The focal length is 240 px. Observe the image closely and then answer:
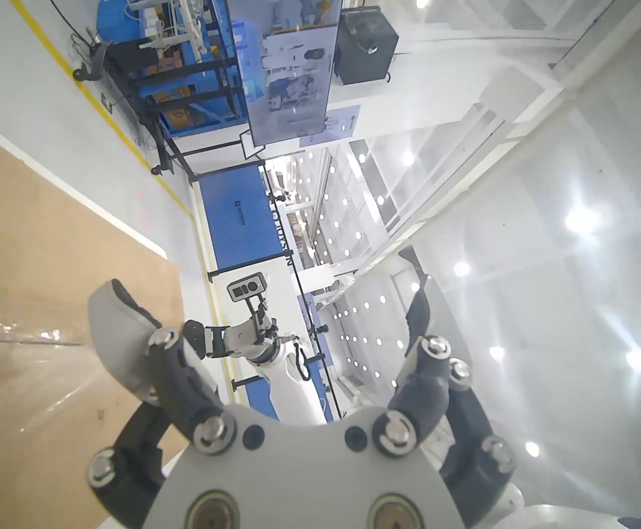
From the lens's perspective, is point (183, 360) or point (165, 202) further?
point (165, 202)

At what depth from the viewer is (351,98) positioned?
116.13 inches

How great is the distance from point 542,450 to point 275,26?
675.4cm

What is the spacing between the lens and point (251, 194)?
3365 mm

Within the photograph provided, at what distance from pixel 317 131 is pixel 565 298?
4.647 meters

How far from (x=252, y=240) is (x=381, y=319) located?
5.449 m

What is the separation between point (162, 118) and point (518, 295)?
20.115ft

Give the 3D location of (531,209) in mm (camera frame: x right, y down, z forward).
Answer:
(3999, -1063, 4048)

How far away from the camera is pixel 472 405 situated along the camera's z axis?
7.5cm

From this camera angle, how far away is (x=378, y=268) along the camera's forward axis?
23.882 feet

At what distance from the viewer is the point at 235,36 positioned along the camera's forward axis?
1.546 m

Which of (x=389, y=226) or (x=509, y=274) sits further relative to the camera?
(x=389, y=226)

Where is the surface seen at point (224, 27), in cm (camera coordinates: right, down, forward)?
(-84.8, -248.7, 230.9)

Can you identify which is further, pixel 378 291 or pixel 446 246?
pixel 378 291

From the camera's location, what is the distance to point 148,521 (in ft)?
0.143

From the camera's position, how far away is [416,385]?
0.237 ft

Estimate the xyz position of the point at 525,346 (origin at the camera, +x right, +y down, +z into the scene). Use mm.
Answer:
(4024, 1420, 4175)

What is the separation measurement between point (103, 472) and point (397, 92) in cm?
402.3

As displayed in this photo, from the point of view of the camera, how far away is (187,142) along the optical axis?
9.295ft

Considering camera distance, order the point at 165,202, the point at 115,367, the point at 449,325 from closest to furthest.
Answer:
the point at 115,367, the point at 449,325, the point at 165,202

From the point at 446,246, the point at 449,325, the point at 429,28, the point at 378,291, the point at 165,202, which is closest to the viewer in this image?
the point at 449,325

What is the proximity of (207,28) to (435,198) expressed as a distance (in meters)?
4.860

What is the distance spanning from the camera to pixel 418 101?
321.2cm
